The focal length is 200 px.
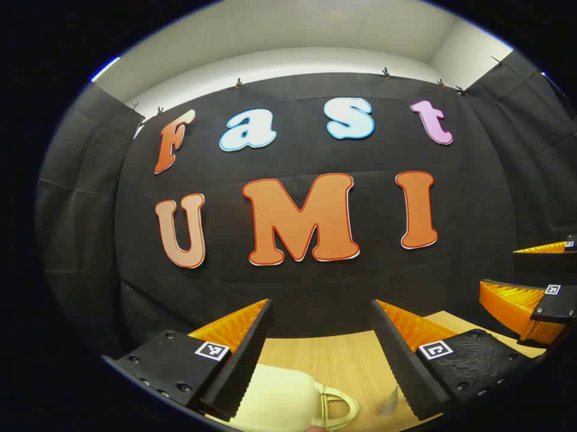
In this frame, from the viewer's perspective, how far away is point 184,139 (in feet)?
1.898

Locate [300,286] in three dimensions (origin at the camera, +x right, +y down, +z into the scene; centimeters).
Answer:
(2.8, 22.8, 51.4)

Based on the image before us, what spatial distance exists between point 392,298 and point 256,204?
1.695 feet

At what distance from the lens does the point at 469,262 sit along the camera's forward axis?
42.4 centimetres

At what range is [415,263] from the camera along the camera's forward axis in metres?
0.465

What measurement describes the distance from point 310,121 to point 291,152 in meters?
0.134

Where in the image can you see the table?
(351,360)

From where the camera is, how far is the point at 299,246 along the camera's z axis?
50.2 cm

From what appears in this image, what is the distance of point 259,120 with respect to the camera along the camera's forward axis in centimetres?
53.1

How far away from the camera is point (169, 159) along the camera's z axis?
57.9 centimetres

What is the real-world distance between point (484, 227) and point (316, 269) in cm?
62.3

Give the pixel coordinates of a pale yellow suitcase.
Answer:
[279, 400]

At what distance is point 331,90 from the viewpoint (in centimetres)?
51.2

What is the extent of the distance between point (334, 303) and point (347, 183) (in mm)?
398

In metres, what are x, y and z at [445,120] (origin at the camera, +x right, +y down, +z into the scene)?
(0.569, -0.430, 0.456)

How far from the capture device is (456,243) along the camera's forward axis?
44.5cm
